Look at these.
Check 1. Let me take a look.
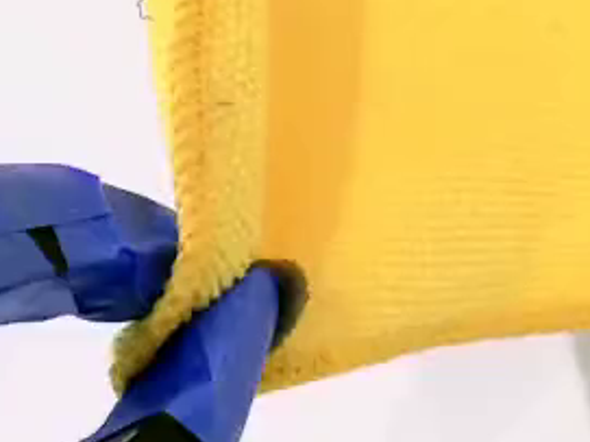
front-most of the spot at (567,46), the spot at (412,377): the spot at (567,46)
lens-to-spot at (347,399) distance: 292 mm
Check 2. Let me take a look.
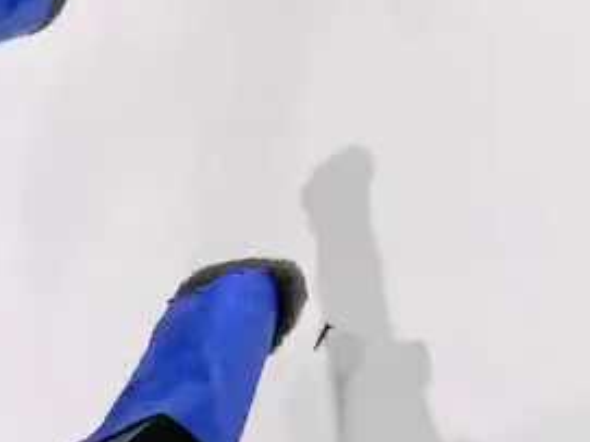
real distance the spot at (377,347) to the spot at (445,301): 18 mm
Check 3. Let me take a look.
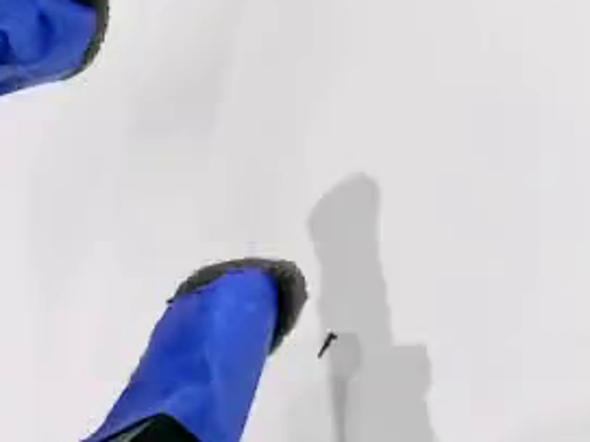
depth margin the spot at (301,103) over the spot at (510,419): 51 mm
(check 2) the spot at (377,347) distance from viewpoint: 182 mm
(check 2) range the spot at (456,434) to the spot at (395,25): 77 mm
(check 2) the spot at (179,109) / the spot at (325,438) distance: 92 mm
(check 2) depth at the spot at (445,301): 170 mm
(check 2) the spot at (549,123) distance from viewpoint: 158 mm
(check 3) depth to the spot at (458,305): 169 mm
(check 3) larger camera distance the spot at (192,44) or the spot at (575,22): the spot at (192,44)
